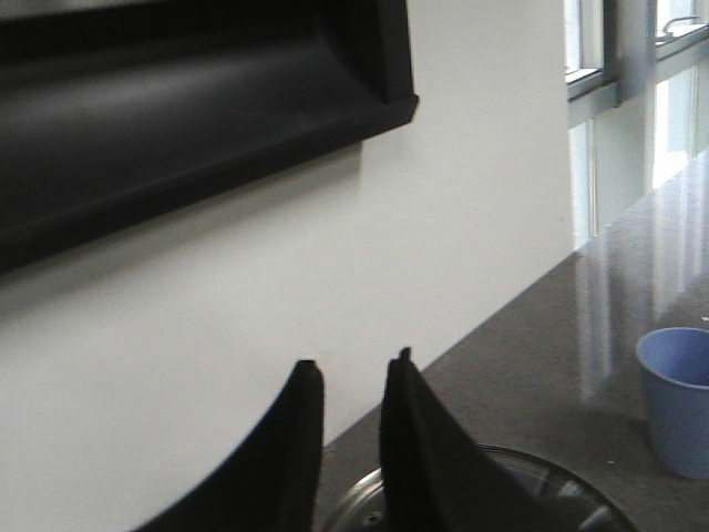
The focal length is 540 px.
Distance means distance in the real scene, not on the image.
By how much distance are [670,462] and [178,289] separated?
1.408 ft

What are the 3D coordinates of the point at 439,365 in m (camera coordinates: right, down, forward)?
(0.100, 0.148, 0.650)

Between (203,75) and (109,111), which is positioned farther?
(203,75)

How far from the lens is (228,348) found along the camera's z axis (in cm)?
47.3

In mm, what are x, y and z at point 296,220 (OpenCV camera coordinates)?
(-55, -20, 501)

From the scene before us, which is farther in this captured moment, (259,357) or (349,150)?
(349,150)

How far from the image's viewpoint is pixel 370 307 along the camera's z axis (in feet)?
1.908

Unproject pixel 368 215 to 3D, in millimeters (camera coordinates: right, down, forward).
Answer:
(13, -27, 560)

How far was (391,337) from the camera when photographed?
61.0 centimetres

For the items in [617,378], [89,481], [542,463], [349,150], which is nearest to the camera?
[542,463]

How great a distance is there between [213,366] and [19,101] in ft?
0.820

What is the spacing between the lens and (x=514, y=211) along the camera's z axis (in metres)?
0.733

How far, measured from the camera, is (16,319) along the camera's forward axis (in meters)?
0.361

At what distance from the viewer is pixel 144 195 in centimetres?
33.8

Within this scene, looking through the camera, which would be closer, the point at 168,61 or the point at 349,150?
the point at 168,61

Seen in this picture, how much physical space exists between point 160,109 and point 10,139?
90 mm

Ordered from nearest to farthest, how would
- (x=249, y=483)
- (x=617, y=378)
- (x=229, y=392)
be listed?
(x=249, y=483)
(x=229, y=392)
(x=617, y=378)

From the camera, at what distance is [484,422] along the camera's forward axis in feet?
1.821

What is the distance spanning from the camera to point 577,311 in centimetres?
69.4

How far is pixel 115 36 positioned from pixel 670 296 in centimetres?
67.3

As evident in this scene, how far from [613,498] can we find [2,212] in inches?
19.09

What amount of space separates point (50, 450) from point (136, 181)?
20.6 centimetres

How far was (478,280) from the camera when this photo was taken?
701 mm
